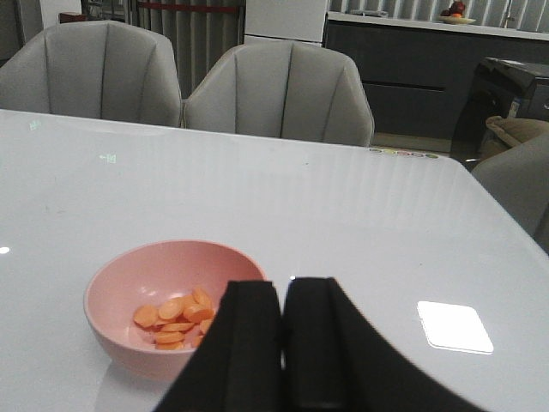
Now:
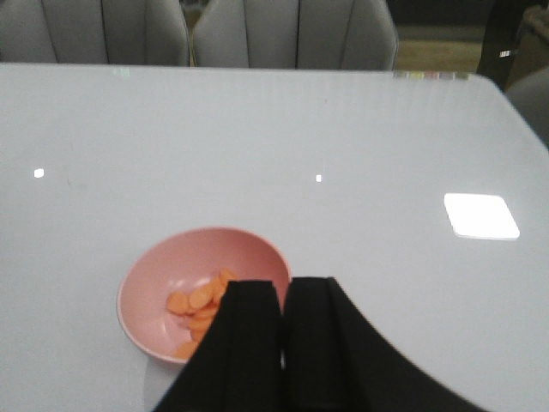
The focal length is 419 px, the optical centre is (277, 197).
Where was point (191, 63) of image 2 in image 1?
[182, 127]
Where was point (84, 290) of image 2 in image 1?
[46, 300]
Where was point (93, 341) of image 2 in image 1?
[47, 347]
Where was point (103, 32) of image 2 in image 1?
[100, 96]
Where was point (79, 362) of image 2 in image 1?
[29, 367]
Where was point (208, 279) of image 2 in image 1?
[180, 292]
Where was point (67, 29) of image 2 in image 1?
[66, 90]
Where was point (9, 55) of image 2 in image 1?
[4, 106]
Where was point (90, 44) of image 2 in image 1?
[86, 105]
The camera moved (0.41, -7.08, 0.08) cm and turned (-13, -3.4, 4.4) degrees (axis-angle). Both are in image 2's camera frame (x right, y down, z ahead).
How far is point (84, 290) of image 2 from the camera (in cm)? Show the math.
In image 1: (46, 300)
Lens distortion: small
Corrected for the turn = (46, 300) rotated by (13, 3.4, -4.4) degrees = (89, 217)
Shift in y = 217 - 290 = -73 px
Pixels from centre = 217 - 197 = 20 px
Depth = (focal length × move down - pixels from centre × move ahead) / shift = (419 × (-7.08) - 20 × 0.08) / (-73) = (-2966.52 - 1.6) / (-73) = -2968.12 / (-73) = 40.7 cm
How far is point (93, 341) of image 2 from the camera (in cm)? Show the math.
In image 1: (47, 347)
Lens distortion: small
Corrected for the turn = (47, 347) rotated by (13, 3.4, -4.4) degrees = (97, 258)
Shift in y = 258 - 341 = -83 px
Pixels from centre = 258 - 197 = 61 px
Depth = (focal length × move down - pixels from centre × move ahead) / shift = (419 × (-7.08) - 61 × 0.08) / (-83) = (-2966.52 - 4.88) / (-83) = -2971.4 / (-83) = 35.8 cm
